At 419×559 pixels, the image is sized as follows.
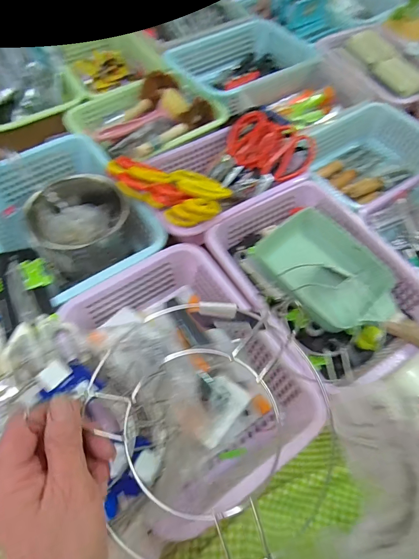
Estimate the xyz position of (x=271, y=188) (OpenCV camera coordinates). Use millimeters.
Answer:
(120, -175, 685)

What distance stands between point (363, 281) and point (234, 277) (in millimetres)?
201

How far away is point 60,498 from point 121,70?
1.015 meters

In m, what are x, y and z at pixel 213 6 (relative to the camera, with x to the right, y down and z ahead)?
(0.011, -0.788, 1.029)

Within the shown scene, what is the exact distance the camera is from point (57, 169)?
72.0 cm

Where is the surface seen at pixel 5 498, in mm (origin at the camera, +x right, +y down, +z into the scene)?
(-113, 122, 198)

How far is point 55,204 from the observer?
1.934 feet

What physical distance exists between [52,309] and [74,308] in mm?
36

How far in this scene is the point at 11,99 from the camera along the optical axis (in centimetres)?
78.3

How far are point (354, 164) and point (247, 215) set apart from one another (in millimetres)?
330

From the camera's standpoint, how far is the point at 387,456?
0.823ft

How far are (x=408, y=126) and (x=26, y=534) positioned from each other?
0.918m

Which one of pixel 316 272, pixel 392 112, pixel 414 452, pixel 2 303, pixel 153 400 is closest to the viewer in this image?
pixel 414 452

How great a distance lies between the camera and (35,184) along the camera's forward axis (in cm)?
70.6

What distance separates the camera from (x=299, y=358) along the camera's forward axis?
1.576ft

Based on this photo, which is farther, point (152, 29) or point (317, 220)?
point (152, 29)

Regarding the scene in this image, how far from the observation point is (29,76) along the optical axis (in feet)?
2.636

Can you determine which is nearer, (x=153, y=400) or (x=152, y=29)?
(x=153, y=400)

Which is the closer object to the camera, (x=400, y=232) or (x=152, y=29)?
(x=400, y=232)

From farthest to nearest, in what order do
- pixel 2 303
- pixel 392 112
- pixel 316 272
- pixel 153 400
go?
pixel 392 112 → pixel 316 272 → pixel 2 303 → pixel 153 400

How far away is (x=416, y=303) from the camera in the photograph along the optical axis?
0.563m

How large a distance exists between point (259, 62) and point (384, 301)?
820 millimetres

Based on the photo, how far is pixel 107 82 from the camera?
916mm
